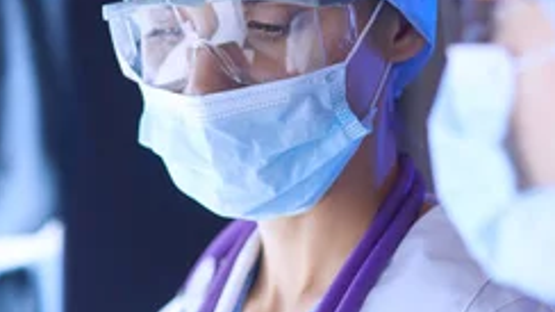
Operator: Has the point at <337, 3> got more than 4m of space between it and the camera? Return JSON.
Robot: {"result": false}
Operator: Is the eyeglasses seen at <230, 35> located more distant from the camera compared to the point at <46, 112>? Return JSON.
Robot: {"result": false}
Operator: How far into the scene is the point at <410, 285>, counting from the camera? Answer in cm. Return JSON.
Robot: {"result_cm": 152.7}
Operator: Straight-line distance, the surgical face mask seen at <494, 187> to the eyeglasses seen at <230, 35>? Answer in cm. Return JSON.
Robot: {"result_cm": 37.8}
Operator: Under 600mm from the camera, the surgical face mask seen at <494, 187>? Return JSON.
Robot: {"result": false}
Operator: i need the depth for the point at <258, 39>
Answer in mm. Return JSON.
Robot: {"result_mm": 1561}
